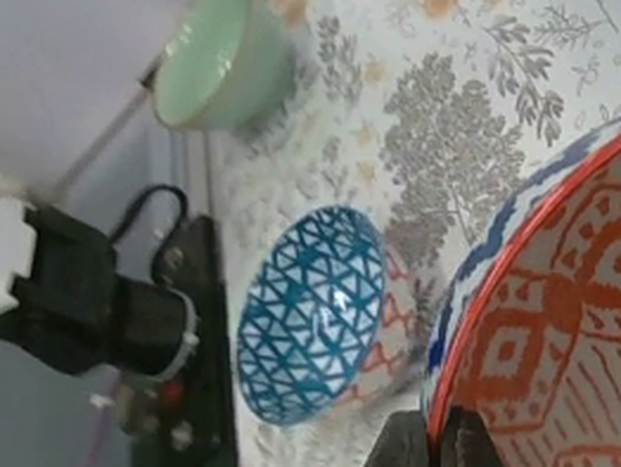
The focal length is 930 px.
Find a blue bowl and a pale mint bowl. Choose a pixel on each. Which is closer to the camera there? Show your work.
Blue bowl: at (309, 328), depth ≈ 51.8 cm
Pale mint bowl: at (240, 79), depth ≈ 62.3 cm
Comparison: 51.8 < 62.3
Answer: blue bowl
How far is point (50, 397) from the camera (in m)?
0.810
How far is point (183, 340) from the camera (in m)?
0.634
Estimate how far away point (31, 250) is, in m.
0.559
